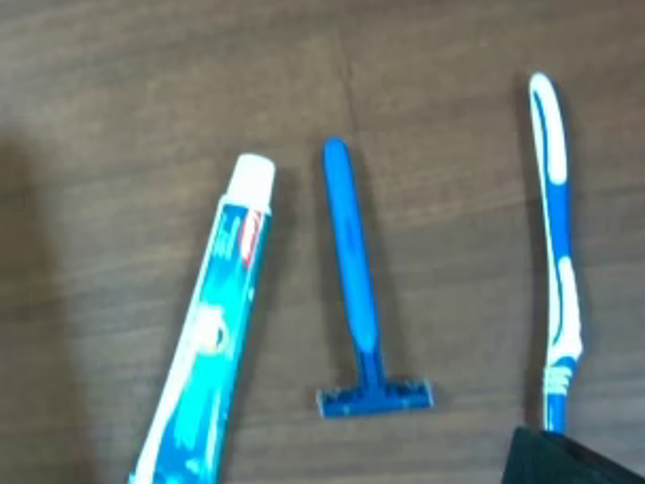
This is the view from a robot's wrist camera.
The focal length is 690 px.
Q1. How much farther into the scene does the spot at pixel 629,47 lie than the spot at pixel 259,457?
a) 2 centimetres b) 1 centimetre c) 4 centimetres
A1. c

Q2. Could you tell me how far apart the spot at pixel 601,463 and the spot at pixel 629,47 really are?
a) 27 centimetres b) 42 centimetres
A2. a

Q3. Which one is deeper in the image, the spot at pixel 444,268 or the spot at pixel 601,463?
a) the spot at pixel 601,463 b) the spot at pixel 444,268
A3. b

